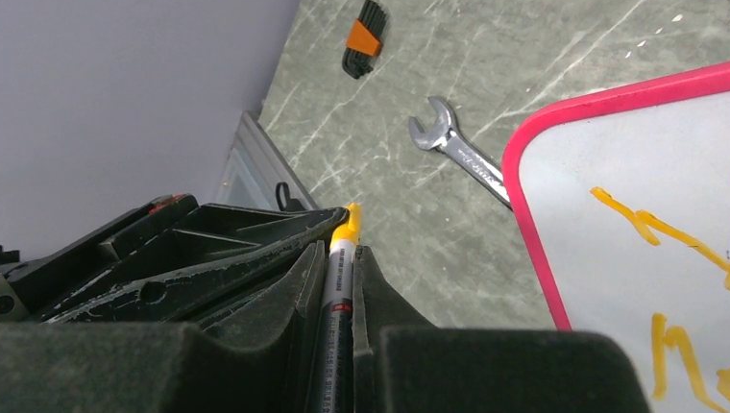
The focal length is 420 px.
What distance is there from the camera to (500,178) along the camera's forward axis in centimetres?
33.2

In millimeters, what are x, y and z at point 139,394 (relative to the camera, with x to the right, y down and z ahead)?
(-16, 14, 30)

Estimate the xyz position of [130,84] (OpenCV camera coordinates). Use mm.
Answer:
(-305, -159, 528)

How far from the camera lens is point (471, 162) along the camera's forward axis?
0.350 m

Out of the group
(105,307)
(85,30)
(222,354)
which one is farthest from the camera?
(85,30)

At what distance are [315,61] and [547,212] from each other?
0.430 m

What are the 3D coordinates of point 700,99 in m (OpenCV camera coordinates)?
(0.083, -0.026, 0.103)

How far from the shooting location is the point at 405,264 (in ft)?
1.353

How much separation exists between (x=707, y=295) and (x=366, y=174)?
13.58 inches

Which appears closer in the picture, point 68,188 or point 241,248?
point 241,248

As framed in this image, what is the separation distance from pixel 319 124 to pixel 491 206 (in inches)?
10.01

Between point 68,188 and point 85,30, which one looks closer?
point 85,30

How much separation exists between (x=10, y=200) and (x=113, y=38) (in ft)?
0.867

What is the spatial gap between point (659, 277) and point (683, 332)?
24 mm

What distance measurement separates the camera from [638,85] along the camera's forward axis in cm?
11.1

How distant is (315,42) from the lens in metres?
0.515

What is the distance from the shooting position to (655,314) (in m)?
0.144

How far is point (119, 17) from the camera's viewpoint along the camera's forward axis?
473 millimetres

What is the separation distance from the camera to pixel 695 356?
144 mm

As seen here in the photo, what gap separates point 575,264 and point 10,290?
7.89 inches

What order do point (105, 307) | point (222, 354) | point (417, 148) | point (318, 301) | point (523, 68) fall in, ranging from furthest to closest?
point (417, 148) → point (523, 68) → point (105, 307) → point (318, 301) → point (222, 354)

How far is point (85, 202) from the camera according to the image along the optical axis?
60.1cm

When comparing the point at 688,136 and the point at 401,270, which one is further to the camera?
the point at 401,270
